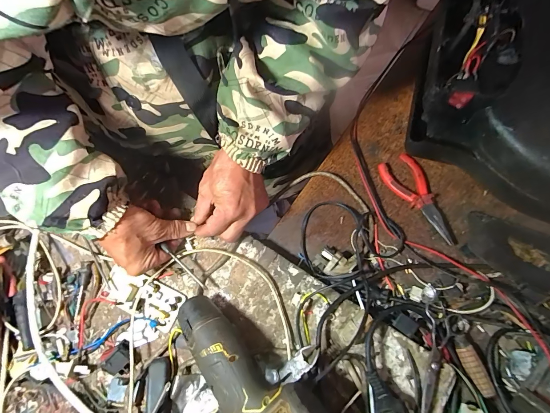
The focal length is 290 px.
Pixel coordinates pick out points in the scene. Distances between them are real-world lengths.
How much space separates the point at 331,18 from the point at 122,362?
441 millimetres

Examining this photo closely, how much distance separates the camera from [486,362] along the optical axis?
1.157ft

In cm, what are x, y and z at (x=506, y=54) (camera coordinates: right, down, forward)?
(29.6, -19.5, 37.4)

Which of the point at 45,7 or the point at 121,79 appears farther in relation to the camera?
the point at 121,79

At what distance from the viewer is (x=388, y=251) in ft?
1.365

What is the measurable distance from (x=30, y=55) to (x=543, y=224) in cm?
59.0

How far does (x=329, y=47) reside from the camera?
31.1 cm

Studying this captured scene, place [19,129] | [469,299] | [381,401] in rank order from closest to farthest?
1. [19,129]
2. [381,401]
3. [469,299]

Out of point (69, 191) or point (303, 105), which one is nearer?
point (69, 191)

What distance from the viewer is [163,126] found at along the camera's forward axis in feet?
1.297

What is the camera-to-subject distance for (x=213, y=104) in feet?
1.219

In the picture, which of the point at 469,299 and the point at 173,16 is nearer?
the point at 173,16

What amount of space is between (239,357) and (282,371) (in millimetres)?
48

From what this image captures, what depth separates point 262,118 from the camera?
32.5cm

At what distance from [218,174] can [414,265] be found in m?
0.285

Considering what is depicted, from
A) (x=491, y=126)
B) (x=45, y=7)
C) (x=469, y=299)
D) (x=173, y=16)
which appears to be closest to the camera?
(x=45, y=7)

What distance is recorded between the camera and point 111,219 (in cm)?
31.3

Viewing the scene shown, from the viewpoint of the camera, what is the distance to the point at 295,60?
0.314 metres

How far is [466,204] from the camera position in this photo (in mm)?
410

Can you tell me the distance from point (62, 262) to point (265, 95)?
36.8 centimetres

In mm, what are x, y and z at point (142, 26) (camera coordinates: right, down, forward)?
(-107, -144, 234)

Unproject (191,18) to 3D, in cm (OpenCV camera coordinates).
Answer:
(-6.7, -15.1, 23.5)

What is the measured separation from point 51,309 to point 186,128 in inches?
11.78
